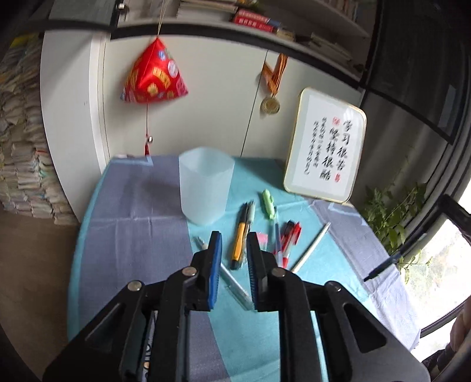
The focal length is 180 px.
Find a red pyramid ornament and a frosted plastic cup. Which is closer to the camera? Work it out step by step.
Red pyramid ornament: pixel (153, 76), depth: about 32.0 cm
Frosted plastic cup: pixel (206, 185), depth: about 22.0 cm
Compare the depths: 22.0 < 32.0
Answer: frosted plastic cup
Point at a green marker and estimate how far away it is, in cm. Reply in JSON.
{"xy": [268, 203], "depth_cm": 32.6}
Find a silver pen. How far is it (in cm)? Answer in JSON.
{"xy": [312, 247], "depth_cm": 27.5}
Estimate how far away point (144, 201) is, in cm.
28.0
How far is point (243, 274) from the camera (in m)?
0.22
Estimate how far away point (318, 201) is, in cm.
38.4
